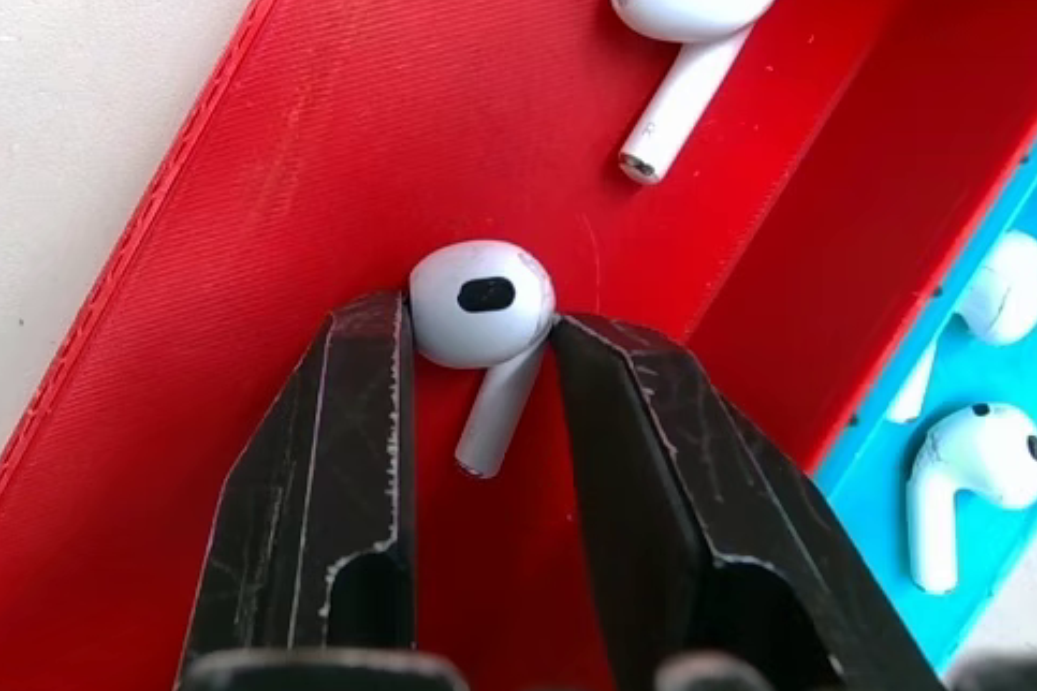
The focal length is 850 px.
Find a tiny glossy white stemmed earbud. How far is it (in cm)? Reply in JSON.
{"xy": [986, 451], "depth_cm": 11.9}
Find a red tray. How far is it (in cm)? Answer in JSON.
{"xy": [428, 82], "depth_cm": 10.1}
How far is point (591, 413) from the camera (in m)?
0.087
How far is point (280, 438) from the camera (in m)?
0.070
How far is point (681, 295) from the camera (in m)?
0.114
